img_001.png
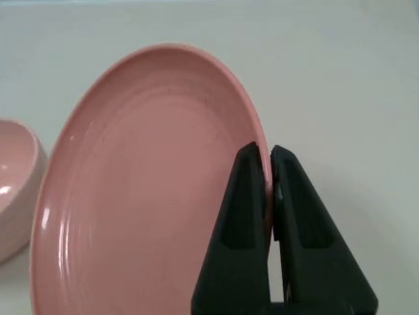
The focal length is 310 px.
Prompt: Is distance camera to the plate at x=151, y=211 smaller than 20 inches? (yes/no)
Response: yes

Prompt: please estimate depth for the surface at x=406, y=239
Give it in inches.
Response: approx. 8.9 inches

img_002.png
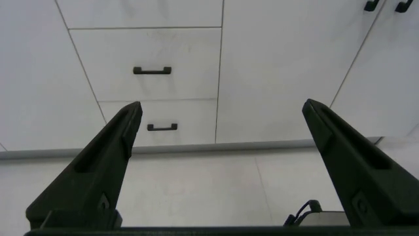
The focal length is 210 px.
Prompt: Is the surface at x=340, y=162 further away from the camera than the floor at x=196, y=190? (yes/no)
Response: no

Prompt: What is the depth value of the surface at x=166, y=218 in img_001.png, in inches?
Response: approx. 6.3 inches

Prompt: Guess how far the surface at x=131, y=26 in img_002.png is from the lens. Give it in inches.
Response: approx. 20.5 inches

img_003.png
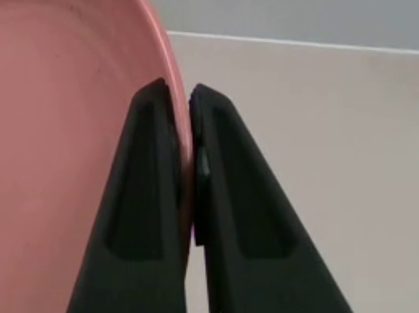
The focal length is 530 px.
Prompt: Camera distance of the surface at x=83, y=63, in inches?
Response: approx. 5.6 inches

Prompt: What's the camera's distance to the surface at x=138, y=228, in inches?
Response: approx. 3.3 inches

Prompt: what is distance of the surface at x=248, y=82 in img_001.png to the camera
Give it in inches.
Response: approx. 15.4 inches

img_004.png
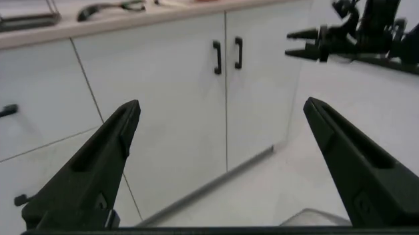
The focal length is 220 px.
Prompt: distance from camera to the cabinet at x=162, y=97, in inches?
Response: approx. 24.7 inches

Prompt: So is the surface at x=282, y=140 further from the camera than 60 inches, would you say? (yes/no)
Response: no

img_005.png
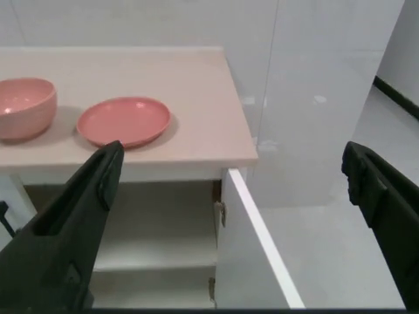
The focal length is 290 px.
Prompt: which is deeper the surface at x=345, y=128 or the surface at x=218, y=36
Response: the surface at x=345, y=128

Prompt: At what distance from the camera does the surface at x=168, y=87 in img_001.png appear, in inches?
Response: approx. 6.6 inches

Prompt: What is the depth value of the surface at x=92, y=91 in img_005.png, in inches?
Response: approx. 25.8 inches

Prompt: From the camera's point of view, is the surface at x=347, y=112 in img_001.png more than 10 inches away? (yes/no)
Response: yes

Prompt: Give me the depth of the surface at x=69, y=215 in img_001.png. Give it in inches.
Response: approx. 7.7 inches

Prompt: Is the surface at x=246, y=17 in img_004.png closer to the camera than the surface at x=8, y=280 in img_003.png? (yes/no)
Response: no

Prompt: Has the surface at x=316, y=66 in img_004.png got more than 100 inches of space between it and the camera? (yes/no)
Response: no

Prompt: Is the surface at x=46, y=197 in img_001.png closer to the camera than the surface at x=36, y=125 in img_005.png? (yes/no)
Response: yes

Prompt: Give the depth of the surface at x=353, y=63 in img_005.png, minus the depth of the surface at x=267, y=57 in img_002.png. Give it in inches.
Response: 15.8 inches

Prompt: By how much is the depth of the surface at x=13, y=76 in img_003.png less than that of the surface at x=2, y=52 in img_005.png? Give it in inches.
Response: 27.5 inches

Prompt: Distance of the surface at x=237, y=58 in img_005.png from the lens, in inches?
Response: approx. 38.0 inches

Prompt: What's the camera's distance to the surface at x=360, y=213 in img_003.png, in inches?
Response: approx. 20.2 inches

